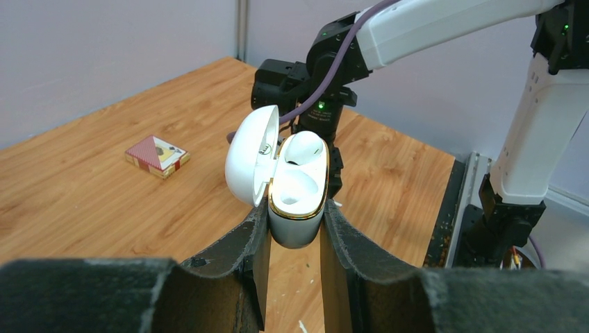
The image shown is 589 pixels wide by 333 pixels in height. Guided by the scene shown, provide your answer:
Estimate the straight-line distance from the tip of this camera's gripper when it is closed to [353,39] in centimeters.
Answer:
23.8

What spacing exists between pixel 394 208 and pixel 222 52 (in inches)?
26.43

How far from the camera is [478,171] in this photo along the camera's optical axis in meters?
0.699

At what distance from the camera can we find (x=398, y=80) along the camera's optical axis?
75.3cm

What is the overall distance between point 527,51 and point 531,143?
35.9cm

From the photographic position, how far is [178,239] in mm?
449

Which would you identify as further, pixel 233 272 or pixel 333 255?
pixel 333 255

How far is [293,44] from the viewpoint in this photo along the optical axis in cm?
85.0

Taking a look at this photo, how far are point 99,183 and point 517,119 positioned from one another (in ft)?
2.056

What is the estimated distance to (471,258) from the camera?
500mm

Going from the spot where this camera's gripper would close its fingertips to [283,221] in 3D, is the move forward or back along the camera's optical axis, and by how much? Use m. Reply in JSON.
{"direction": "back", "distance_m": 0.038}

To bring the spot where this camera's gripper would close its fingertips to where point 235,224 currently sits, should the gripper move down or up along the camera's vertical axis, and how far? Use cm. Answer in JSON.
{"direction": "down", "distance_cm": 7.2}

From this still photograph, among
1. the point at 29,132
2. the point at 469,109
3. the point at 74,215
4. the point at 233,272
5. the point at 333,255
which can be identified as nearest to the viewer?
the point at 233,272

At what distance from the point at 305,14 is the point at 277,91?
506 mm

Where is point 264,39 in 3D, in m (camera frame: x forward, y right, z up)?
(0.887, -0.104, 0.386)

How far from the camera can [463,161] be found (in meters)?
0.776

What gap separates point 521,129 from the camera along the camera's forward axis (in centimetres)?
35.8

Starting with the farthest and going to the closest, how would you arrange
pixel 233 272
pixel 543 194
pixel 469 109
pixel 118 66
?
pixel 469 109 > pixel 118 66 > pixel 543 194 > pixel 233 272

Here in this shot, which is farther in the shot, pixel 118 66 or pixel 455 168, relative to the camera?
pixel 455 168

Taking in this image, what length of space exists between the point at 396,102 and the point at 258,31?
0.453 m

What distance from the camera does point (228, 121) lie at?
677 millimetres

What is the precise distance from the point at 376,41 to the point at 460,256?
1.265 ft

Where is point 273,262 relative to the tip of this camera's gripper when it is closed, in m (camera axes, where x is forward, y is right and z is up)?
(0.298, -0.038, -0.122)

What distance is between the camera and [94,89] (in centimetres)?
60.9

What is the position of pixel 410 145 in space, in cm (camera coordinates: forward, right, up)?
(73.1, 27.0, 5.8)

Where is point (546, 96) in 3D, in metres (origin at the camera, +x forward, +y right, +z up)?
(0.321, 0.267, 0.079)

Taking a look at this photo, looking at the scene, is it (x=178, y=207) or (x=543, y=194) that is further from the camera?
(x=178, y=207)
